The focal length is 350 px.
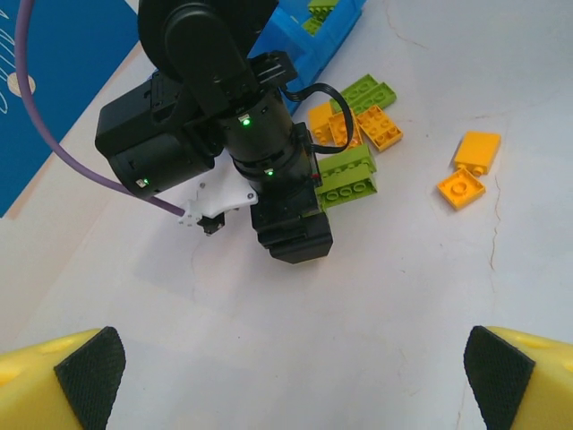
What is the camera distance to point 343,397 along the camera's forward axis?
308 millimetres

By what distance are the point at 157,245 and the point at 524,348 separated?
52.1 centimetres

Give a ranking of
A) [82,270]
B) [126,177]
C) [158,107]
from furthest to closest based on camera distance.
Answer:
[82,270], [126,177], [158,107]

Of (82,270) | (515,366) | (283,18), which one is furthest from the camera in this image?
(82,270)

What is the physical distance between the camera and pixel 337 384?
0.315 m

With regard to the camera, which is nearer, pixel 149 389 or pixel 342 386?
pixel 342 386

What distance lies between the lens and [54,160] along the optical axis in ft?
1.914

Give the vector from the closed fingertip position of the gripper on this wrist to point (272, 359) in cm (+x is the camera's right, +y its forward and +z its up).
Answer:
(-1.6, 26.3, -11.3)

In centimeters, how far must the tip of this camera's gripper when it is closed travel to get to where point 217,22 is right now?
15.3

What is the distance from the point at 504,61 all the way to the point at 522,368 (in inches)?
16.94

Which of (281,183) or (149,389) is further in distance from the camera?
(149,389)

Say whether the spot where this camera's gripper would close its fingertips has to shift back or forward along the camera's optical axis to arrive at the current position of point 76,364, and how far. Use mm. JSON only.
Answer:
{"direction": "back", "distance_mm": 18}

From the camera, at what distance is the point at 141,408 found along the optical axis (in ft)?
1.331

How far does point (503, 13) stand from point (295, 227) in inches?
15.11

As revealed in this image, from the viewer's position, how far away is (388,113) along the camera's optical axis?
440mm

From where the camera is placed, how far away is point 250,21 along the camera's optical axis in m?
0.182

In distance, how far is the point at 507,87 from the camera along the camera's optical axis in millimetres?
377

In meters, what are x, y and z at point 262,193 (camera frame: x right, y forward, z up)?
(-0.021, 0.304, 0.018)

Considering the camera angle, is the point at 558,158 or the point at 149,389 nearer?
the point at 558,158

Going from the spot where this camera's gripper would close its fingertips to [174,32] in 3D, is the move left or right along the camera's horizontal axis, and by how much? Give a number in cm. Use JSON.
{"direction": "left", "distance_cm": 5.6}

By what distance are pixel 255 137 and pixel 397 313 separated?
0.668 ft

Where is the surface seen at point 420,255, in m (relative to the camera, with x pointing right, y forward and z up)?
(0.127, 0.335, -0.039)

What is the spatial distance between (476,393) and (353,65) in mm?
504

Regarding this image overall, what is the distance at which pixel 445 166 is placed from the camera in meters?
0.368

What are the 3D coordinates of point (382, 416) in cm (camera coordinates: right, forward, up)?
(7.9, 28.7, -16.6)

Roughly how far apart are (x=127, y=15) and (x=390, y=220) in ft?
1.940

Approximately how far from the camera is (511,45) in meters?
0.401
